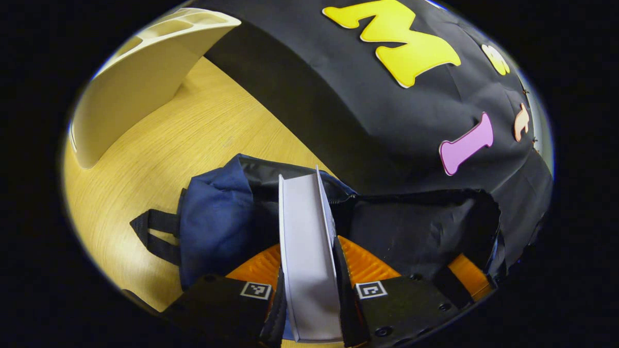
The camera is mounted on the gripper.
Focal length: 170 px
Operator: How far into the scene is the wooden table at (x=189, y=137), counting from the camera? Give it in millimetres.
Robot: The depth is 197 millimetres.
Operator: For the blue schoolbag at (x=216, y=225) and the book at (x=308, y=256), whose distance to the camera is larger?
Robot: The blue schoolbag is further.
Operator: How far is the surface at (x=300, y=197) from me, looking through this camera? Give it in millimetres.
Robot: Approximately 131 millimetres.
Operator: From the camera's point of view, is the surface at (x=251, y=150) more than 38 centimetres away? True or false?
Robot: false
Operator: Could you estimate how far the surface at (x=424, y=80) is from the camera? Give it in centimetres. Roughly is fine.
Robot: Around 28 centimetres.
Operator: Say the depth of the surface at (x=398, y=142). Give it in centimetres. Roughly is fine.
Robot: It's roughly 42 centimetres from the lens.
